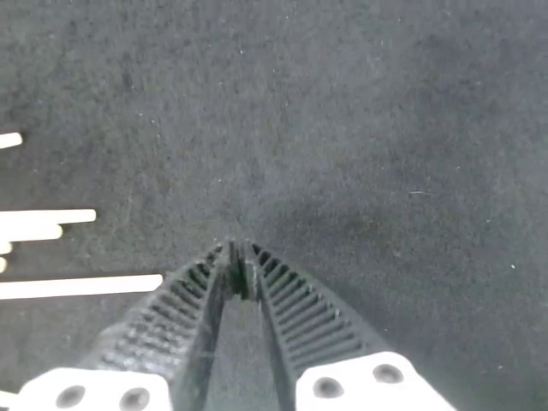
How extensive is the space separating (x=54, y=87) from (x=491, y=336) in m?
0.202

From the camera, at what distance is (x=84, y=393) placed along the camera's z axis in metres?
0.074

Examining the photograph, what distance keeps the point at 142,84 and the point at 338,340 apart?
12.8cm

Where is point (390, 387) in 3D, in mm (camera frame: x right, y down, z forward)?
(23, 36, 75)

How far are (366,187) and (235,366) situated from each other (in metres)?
0.087

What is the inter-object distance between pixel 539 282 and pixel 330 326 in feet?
0.366

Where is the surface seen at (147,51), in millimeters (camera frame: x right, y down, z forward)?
(-51, -62, 163)

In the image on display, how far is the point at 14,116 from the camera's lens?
0.522 ft

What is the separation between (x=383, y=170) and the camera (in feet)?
0.522

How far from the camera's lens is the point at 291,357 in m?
0.086

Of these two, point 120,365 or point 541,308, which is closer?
point 120,365

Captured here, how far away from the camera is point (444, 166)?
16.0 centimetres

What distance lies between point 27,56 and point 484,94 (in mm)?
191

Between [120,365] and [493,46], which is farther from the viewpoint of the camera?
[493,46]

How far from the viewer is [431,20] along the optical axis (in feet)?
0.547

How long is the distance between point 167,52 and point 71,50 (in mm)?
40

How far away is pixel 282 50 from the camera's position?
0.164 metres

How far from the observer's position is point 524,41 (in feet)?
0.545

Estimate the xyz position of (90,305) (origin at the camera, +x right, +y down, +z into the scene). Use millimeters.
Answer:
(-69, 41, 151)

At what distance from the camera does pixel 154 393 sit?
7.3 centimetres

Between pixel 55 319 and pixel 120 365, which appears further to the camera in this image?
pixel 55 319
